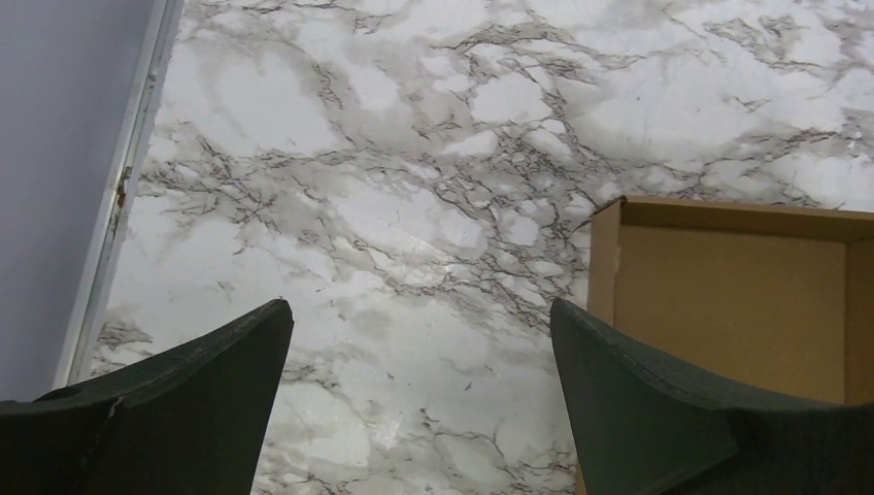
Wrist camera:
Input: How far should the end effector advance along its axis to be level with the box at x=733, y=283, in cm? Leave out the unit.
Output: 10.2
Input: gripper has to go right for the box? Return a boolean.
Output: True
